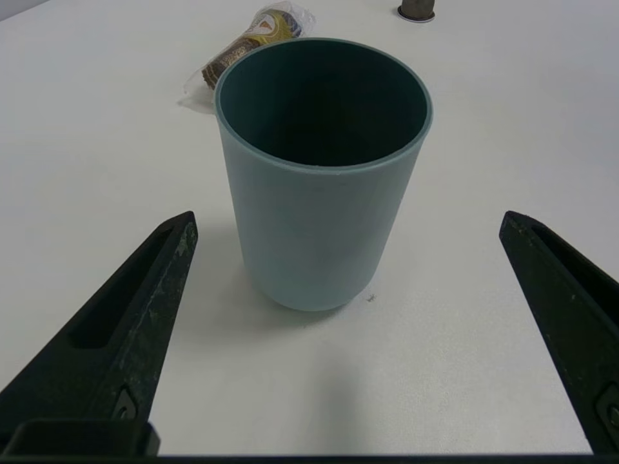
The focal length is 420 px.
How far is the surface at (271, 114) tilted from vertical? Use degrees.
Around 3 deg

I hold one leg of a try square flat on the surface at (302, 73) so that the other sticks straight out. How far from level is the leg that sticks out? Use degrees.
Around 2 deg

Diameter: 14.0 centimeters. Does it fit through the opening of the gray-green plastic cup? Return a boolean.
False

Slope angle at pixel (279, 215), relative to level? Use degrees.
Around 86 deg

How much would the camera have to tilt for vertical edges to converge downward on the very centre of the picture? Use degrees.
Around 37 deg

